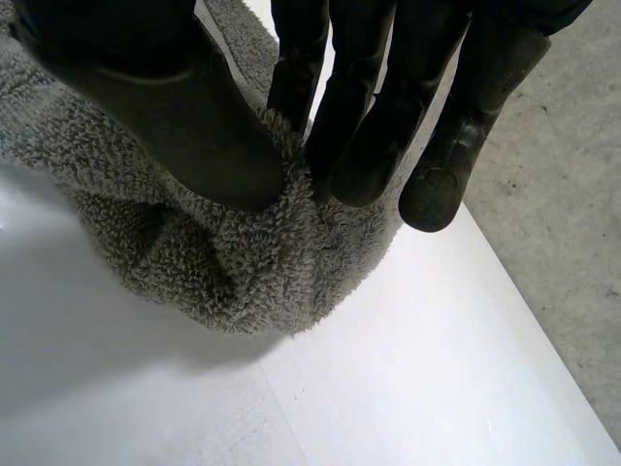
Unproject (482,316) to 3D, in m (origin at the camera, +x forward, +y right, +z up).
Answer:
(0.423, 0.195, -0.097)

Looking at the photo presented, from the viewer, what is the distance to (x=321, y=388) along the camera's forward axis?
0.194 m

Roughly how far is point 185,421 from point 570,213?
60.3cm

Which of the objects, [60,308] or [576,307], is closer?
[60,308]

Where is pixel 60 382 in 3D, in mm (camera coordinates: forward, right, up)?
(120, -78, -48)

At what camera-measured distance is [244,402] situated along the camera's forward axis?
0.160 meters

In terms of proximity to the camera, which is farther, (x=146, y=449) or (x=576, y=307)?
(x=576, y=307)

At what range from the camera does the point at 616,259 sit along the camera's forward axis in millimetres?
529

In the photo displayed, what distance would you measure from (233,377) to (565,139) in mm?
587

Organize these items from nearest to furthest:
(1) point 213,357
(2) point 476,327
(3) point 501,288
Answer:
(1) point 213,357, (2) point 476,327, (3) point 501,288

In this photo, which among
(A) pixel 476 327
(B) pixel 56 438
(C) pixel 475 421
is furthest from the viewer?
(A) pixel 476 327

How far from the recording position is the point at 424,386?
10.34 inches

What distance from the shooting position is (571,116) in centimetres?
53.7

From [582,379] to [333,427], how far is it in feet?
1.870

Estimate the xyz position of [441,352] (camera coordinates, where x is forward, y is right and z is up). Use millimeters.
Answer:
(306, 108, -99)

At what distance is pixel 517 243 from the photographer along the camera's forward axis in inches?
23.45

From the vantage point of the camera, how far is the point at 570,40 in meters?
0.526

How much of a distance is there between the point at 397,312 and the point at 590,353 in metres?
0.460

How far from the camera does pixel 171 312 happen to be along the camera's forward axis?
0.157 meters

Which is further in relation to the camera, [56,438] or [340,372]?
[340,372]

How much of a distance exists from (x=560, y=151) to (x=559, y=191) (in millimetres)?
58

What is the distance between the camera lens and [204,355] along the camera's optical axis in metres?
0.158

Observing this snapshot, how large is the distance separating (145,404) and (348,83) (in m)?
0.134
